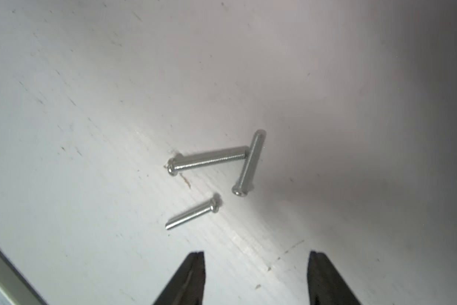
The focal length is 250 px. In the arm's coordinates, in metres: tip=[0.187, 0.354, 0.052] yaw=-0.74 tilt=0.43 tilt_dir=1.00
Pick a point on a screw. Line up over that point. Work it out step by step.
Screw: at (211, 205)
Where the gripper would land: (257, 216)
Gap right in the image ≈ -0.026 m
Gap up in the image ≈ 0.006 m
Image right, in the arm's axes = (cos(yaw), sin(yaw)) = (cos(-0.74), sin(-0.74)) = (0.738, -0.674)
Image up, in the arm's axes = (-sin(yaw), cos(yaw)) = (0.674, 0.738)
Move = gap right × image right + gap up × image up = -0.026 × (0.738, -0.674) + 0.006 × (0.674, 0.738) = (-0.015, 0.022) m
Goal = tip + move = (0.187, 0.354) + (-0.015, 0.022) = (0.172, 0.376) m
Distance to move = √((-0.015)² + 0.022²) = 0.027 m
Already lined up (within 0.02 m)? 0.027 ≥ 0.02, so no
